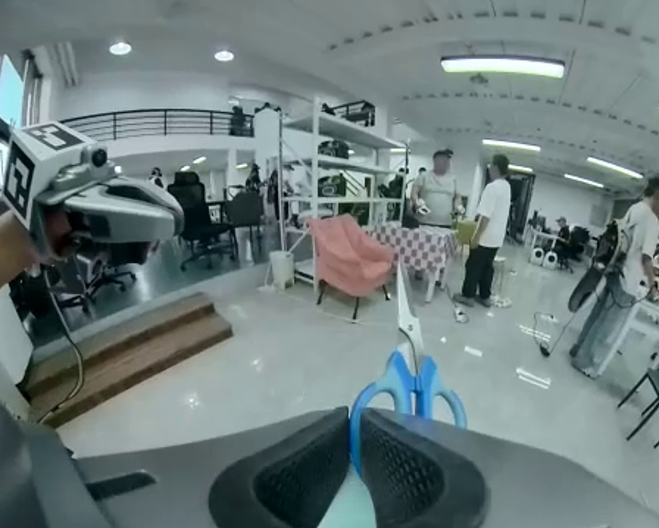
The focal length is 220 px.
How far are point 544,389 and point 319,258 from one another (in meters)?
2.397

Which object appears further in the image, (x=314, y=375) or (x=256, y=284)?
(x=256, y=284)

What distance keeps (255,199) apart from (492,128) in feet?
18.760

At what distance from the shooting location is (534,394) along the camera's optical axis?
109.3 cm

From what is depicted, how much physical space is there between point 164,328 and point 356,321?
181.0 centimetres

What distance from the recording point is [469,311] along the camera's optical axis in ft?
7.613

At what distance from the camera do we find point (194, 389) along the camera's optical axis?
4.327ft

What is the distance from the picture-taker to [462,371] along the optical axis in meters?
1.438

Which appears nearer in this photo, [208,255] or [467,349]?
[467,349]

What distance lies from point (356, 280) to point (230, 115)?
8730 mm

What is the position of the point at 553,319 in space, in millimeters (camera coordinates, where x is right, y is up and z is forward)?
(2954, -632, 2028)

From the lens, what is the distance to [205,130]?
7049 millimetres

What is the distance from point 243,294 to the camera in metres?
2.692

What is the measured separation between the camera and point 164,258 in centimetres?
313.0

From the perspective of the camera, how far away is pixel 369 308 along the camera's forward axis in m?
2.407

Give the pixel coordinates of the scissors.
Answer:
(403, 374)

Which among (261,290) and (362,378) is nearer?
(362,378)

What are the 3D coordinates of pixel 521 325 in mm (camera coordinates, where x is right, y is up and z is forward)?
(2233, -654, 1973)
